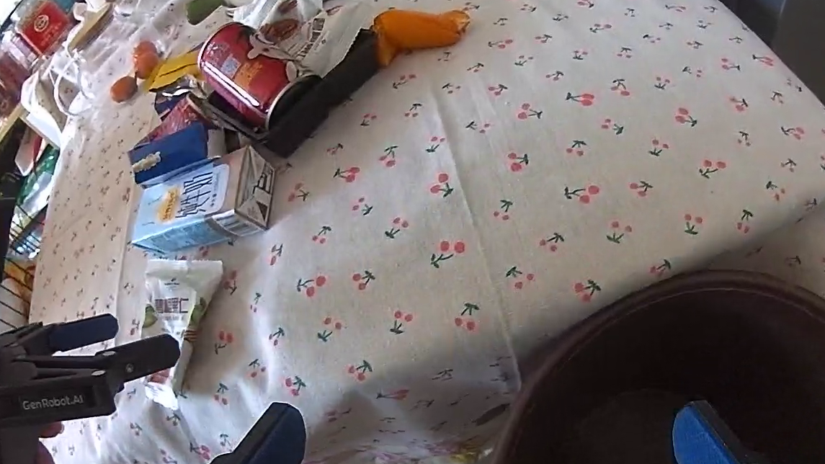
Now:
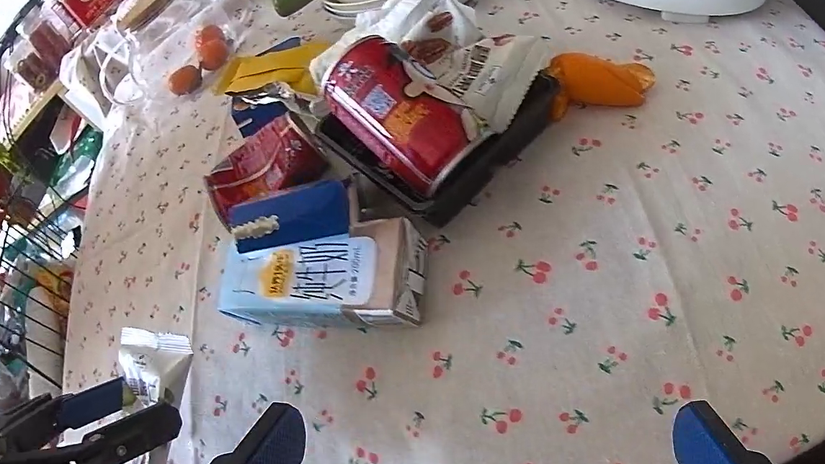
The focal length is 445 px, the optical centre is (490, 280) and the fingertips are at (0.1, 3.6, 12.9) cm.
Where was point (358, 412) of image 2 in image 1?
[221, 304]
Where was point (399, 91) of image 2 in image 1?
[244, 56]
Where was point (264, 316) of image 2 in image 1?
[162, 242]
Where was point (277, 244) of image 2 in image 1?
[166, 180]
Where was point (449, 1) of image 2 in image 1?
out of view
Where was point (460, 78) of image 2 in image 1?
[305, 45]
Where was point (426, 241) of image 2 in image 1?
[273, 167]
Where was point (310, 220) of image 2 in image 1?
[181, 152]
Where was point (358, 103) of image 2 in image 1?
[218, 69]
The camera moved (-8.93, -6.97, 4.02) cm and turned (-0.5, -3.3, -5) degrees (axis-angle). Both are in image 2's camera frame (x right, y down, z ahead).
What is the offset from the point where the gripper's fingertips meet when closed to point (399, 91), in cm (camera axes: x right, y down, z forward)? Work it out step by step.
In image 1: (244, 56)
Lens distortion: too large to triangulate
Estimated depth ≈ 19.5 cm
Right of the camera ≈ -4.3 cm
Down from the camera ≈ -9.0 cm
Offset = (right, down, depth) − fingertips = (-4.3, -9.0, 19.5) − (0.1, 3.6, 12.9) = (-4.4, -12.6, 6.6) cm
Between the fingers? no
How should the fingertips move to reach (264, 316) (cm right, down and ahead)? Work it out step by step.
In image 1: (162, 242)
Lens distortion: too large to triangulate
Estimated depth ≈ 22.4 cm
Right of the camera ≈ -12.6 cm
Down from the camera ≈ 2.0 cm
Offset = (right, down, depth) − fingertips = (-12.6, 2.0, 22.4) − (0.1, 3.6, 12.9) = (-12.7, -1.6, 9.5) cm
Between the fingers? no
